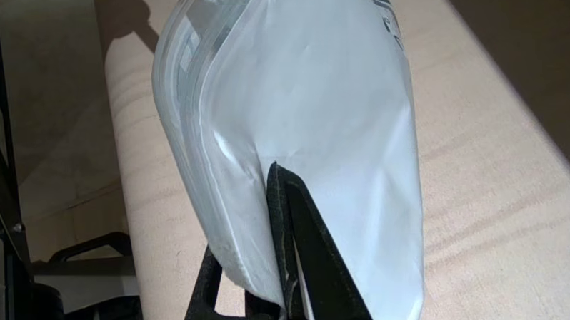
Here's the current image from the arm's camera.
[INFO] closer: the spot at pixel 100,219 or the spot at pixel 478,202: the spot at pixel 478,202
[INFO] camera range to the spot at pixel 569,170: 0.222 metres
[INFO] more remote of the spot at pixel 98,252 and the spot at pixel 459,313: the spot at pixel 98,252
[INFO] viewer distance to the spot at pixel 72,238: 1.109 metres
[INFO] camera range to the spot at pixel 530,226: 0.210 metres
